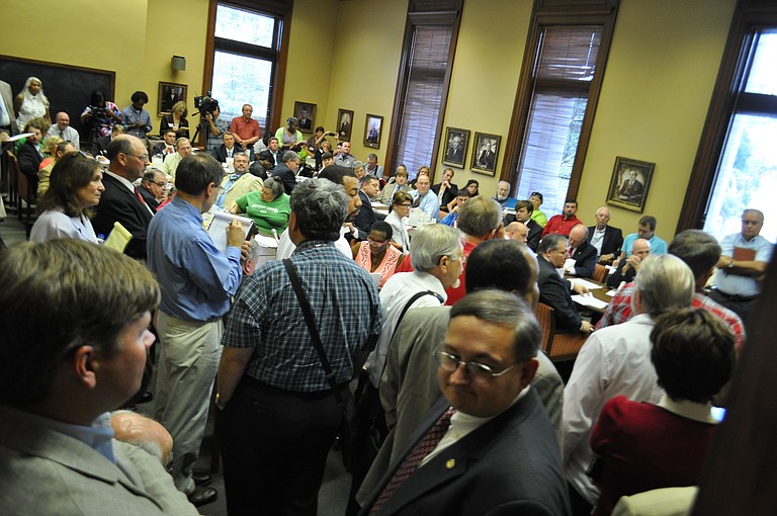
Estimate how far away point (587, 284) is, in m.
5.875
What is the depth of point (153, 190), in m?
4.473
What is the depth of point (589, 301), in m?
5.121
